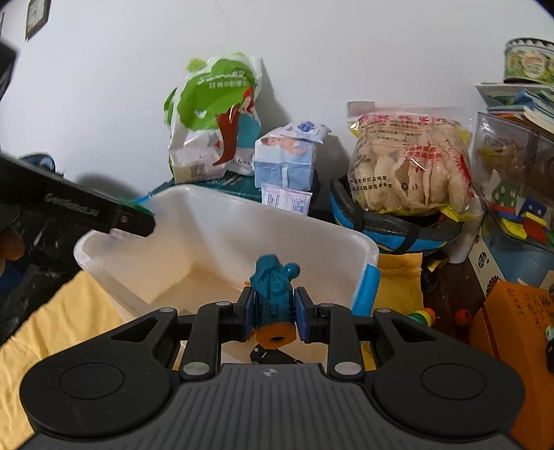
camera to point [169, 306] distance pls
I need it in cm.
33.1
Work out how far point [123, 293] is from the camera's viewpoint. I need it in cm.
17.3
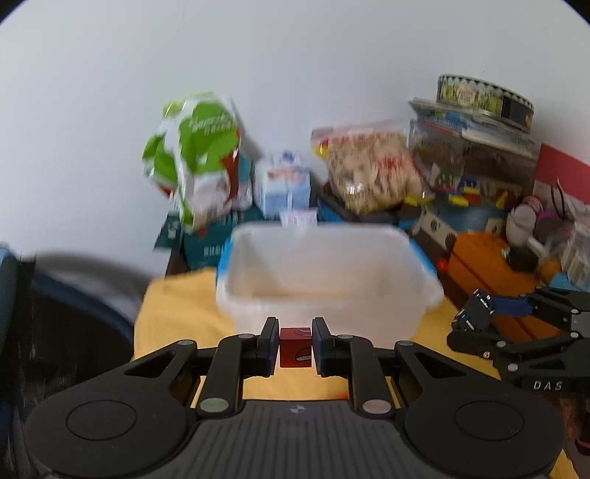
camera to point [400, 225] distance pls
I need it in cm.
56.9
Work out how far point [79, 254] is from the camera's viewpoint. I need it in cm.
67.1
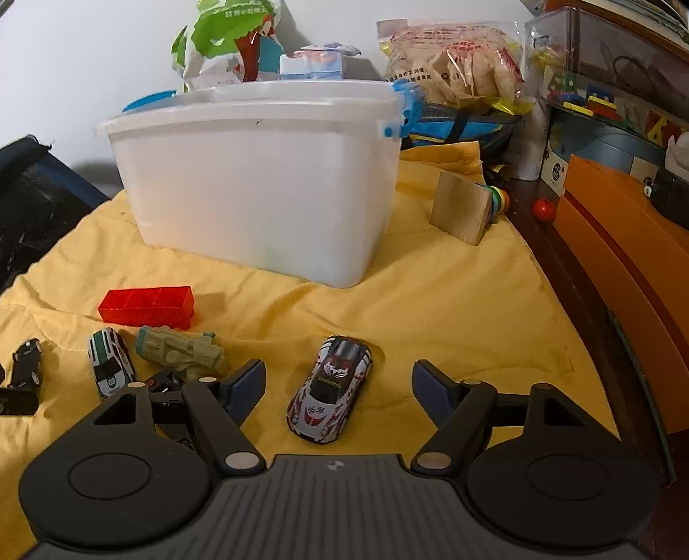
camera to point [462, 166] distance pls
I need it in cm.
42.2
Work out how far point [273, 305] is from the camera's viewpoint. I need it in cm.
22.6
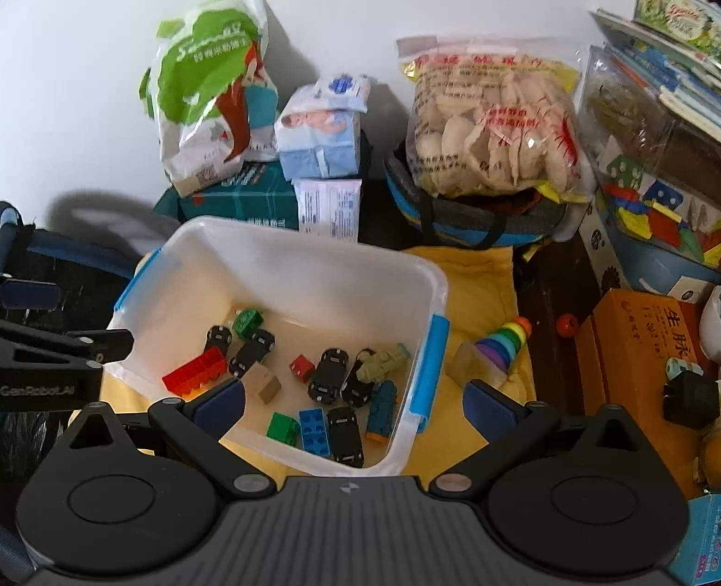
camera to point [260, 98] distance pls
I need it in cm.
39.9
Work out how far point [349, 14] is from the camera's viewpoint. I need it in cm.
38.0
